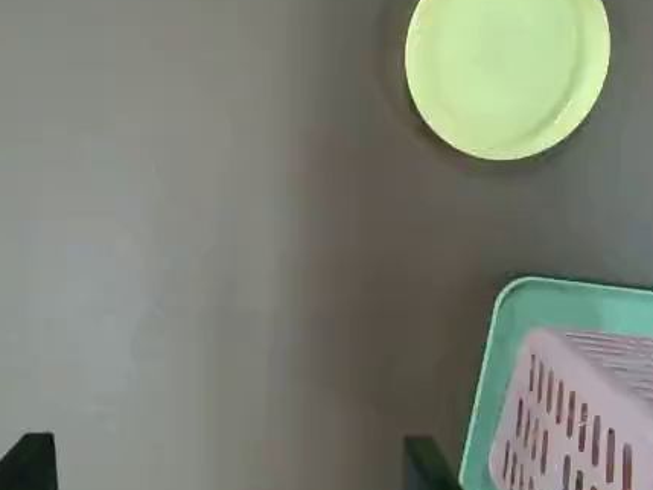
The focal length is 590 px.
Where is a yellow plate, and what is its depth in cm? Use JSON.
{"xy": [507, 47], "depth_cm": 53.4}
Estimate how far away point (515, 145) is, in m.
0.542
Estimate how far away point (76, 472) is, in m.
0.590
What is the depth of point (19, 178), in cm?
53.9
